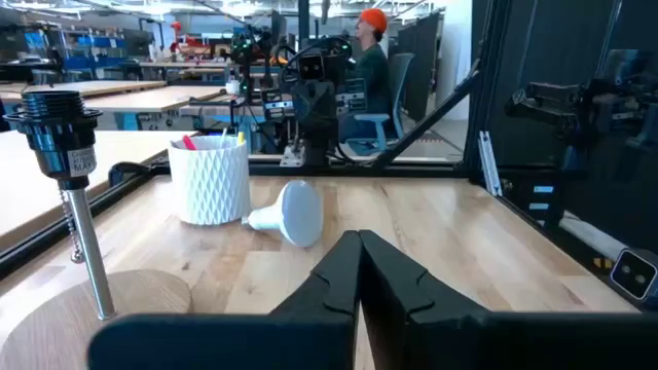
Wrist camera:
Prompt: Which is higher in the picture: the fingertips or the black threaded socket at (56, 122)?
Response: In the picture, the black threaded socket at (56, 122) appears higher than the fingertips.

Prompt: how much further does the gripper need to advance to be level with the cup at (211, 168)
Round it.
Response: 37 centimetres.

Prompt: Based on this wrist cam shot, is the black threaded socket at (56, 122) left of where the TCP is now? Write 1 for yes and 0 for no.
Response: 1

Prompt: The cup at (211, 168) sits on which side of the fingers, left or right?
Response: My answer: left.

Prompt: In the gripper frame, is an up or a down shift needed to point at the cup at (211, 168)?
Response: The gripper should go down.

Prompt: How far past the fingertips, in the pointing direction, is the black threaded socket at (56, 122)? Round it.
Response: 13 centimetres more.

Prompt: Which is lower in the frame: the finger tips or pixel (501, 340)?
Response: Pixel (501, 340) is lower in the frame.

